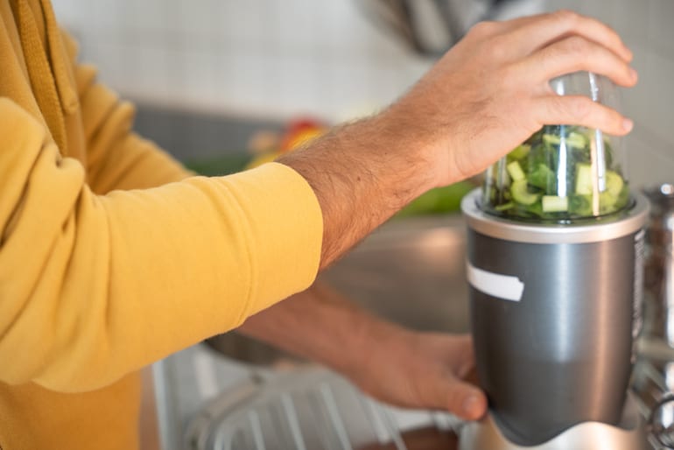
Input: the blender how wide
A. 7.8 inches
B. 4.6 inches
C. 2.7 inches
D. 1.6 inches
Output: B
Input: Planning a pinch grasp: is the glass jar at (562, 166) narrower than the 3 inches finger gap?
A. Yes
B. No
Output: B
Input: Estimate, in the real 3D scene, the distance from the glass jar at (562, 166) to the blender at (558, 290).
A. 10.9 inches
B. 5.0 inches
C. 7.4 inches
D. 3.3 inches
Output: D
